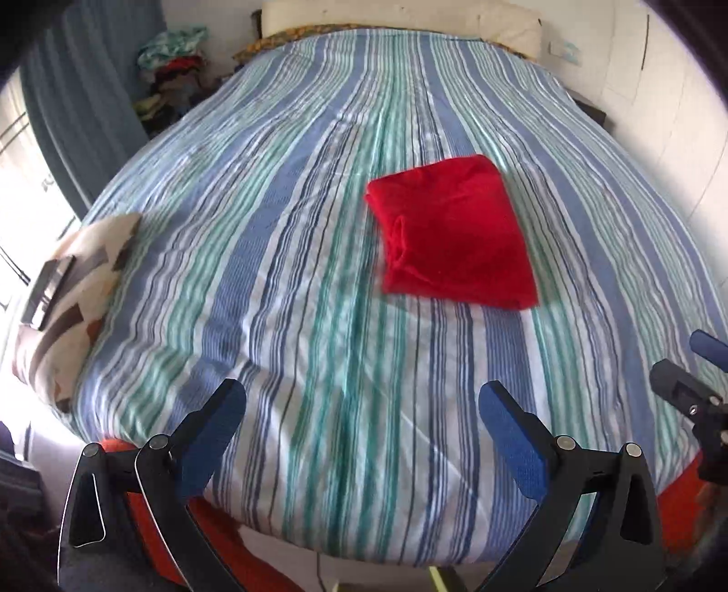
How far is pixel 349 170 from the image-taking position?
449 mm

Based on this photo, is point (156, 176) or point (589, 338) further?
point (156, 176)

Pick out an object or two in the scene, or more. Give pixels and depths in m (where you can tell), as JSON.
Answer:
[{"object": "striped bed", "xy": [282, 255], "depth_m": 0.348}, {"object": "red cloth", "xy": [450, 232]}]

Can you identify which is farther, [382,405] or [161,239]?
[161,239]

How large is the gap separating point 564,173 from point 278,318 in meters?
0.65

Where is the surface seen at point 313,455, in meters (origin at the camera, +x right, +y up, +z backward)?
(-0.043, -0.143, -0.221)

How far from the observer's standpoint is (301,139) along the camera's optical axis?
535mm

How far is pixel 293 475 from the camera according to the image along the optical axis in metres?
0.21

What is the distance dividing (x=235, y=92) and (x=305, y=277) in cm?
118.6

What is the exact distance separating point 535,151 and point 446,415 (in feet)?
2.06

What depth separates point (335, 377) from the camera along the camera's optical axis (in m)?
0.27

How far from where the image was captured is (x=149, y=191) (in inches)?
20.04

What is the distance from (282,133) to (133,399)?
0.62m

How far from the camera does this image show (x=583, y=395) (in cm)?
23.1

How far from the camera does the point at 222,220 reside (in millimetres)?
406

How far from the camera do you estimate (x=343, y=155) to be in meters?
0.48

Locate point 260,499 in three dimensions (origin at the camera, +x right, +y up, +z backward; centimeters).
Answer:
(-9.3, -18.6, -19.5)

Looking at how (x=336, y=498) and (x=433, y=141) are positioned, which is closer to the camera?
(x=336, y=498)
